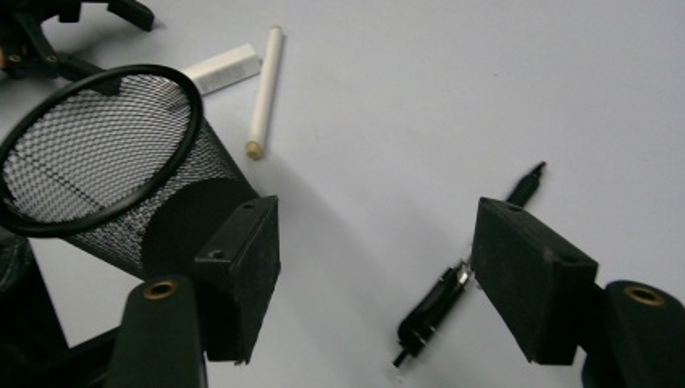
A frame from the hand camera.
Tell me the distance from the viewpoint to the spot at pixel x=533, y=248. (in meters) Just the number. 0.072
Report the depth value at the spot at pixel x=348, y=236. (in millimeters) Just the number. 214
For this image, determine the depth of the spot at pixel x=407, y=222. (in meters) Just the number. 0.213
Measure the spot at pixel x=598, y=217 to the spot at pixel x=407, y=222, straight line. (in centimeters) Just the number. 10.7
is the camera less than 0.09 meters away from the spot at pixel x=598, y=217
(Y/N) N
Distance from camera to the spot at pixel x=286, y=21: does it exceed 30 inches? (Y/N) N
